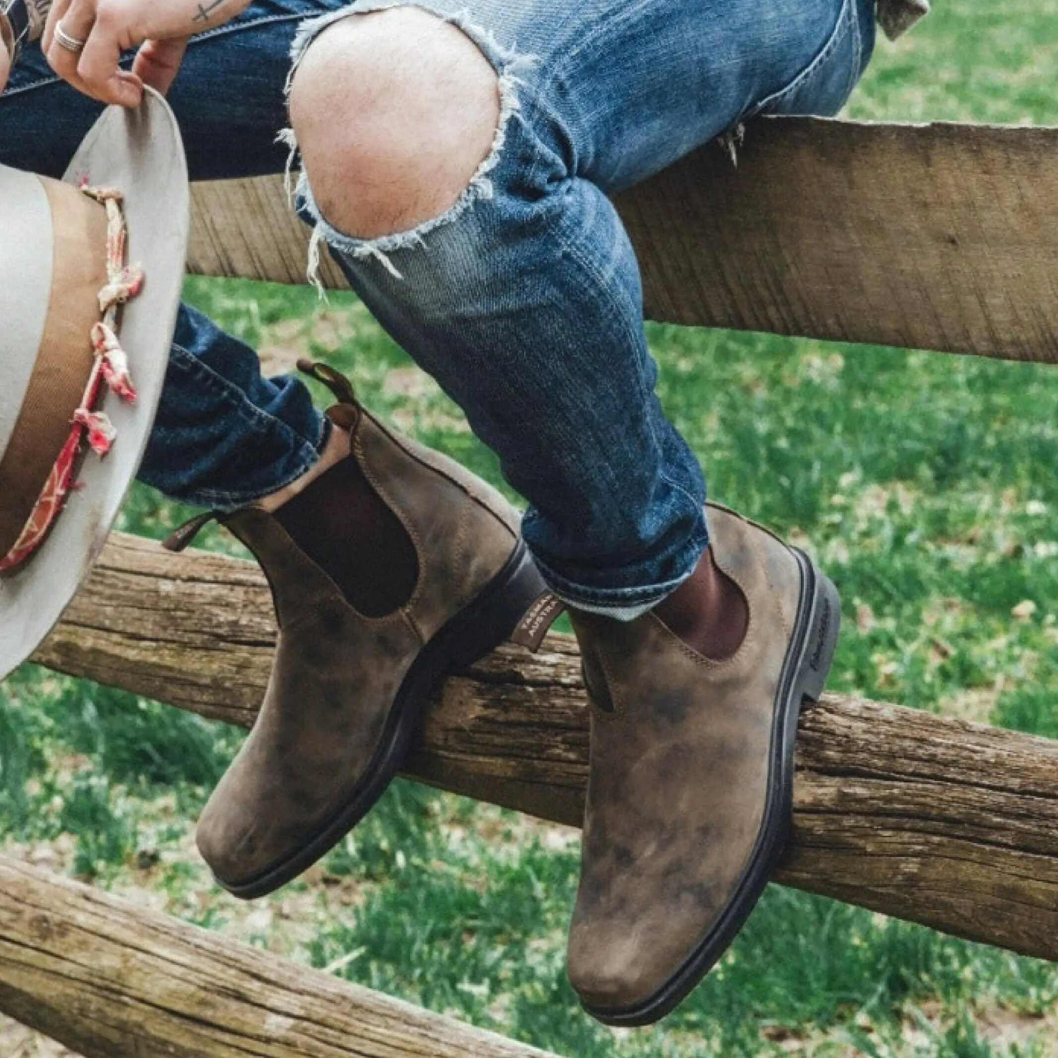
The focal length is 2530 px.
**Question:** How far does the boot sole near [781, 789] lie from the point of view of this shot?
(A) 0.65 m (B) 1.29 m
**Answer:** B

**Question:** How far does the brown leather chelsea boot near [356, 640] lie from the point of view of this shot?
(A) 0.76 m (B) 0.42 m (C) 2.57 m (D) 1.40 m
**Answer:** D

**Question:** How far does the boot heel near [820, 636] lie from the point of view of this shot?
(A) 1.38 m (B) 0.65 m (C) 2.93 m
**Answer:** A

